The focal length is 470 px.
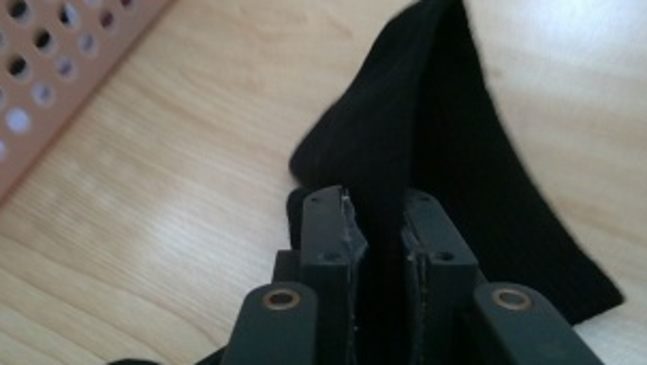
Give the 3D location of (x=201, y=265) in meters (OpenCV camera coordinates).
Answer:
(-0.046, 0.032, 0.177)

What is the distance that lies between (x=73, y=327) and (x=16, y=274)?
0.120 ft

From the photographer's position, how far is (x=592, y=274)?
0.154 meters

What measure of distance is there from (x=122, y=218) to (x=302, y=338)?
15.2 centimetres

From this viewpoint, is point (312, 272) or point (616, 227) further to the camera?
point (616, 227)

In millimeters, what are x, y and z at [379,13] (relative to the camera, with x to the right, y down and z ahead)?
(27, -83, 231)

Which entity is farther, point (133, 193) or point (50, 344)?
point (133, 193)

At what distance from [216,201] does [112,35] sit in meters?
0.099

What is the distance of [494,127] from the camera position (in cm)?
17.0

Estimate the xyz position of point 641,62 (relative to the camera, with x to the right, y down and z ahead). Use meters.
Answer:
(0.138, -0.052, 0.201)

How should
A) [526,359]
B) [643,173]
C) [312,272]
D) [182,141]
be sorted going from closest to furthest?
[526,359]
[312,272]
[643,173]
[182,141]

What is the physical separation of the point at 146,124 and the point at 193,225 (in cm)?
5.9

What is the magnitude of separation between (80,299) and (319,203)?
0.406 ft

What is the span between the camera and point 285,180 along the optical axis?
191mm

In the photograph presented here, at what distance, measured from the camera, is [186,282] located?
174mm

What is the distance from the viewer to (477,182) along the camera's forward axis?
0.553 feet

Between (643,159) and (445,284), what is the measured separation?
0.493 feet

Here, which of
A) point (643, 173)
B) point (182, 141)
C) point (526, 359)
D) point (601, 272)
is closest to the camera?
point (526, 359)

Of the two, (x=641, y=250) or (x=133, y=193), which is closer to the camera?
(x=641, y=250)

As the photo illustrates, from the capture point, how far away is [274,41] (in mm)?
229

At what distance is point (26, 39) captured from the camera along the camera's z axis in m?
0.182

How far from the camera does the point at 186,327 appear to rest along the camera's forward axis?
165 mm

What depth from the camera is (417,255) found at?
7.8cm
